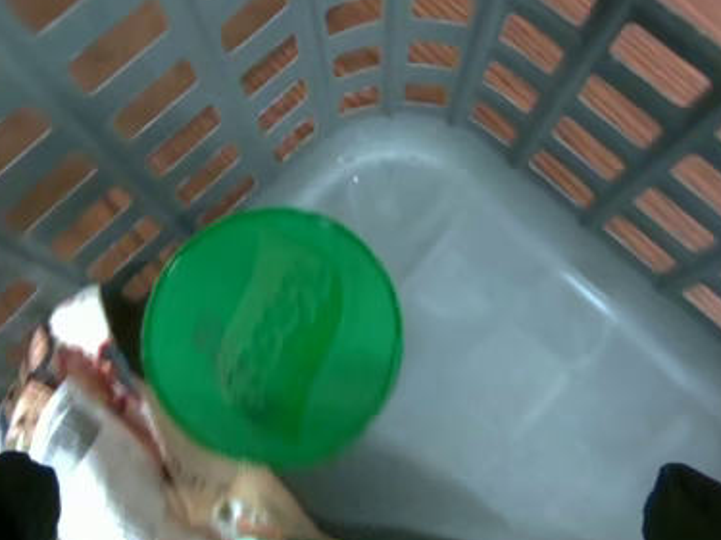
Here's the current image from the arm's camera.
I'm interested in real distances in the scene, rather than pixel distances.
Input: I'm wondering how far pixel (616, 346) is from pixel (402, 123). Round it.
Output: About 12 cm.
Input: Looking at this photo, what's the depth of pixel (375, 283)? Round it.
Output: About 16 cm.
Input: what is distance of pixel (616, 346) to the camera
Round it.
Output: About 24 cm.
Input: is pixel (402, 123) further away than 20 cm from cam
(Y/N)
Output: Y.
